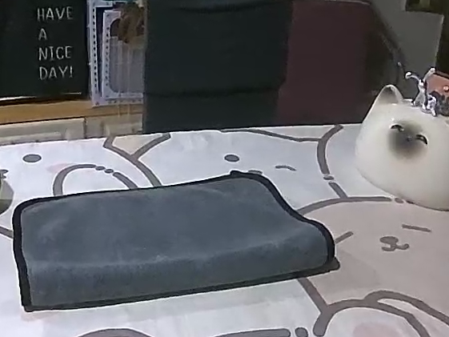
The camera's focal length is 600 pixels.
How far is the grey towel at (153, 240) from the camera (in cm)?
60.4
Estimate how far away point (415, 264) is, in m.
0.593
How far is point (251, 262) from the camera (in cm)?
55.5
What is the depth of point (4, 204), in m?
0.667
